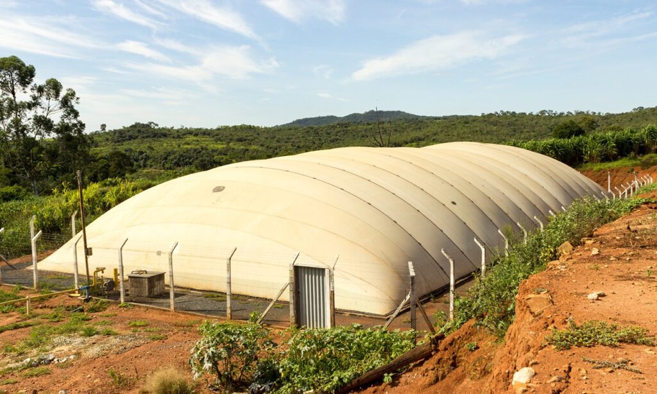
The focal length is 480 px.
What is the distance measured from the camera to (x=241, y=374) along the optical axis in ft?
29.6

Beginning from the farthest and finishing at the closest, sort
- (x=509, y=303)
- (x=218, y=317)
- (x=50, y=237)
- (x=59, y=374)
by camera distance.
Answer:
(x=50, y=237) → (x=218, y=317) → (x=59, y=374) → (x=509, y=303)

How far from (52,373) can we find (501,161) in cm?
2818

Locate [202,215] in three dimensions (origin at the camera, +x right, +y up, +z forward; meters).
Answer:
(-4.45, -0.67, 17.05)

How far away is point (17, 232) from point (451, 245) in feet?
81.2

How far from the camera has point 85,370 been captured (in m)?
10.2

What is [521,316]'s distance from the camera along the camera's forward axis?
7125 mm

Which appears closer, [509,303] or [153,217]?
[509,303]

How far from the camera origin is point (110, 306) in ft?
51.1

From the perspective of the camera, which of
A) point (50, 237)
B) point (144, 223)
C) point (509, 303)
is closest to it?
point (509, 303)

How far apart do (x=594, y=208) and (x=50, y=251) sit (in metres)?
24.8

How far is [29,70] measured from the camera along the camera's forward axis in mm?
50219

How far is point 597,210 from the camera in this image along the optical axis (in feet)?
49.3

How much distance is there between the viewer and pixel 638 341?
569 cm

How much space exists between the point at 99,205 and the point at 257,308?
23083mm

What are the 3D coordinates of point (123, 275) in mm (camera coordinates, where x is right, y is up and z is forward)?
(-6931, -2657, 16328)

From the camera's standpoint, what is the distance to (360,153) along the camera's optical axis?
24.5 meters

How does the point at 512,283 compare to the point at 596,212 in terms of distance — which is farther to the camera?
the point at 596,212

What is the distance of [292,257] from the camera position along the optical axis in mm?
14336

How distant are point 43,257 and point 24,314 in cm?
991

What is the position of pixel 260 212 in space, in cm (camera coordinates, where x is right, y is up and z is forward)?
(-229, -53, 1622)

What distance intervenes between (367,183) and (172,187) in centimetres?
805

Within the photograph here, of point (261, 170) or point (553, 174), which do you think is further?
point (553, 174)
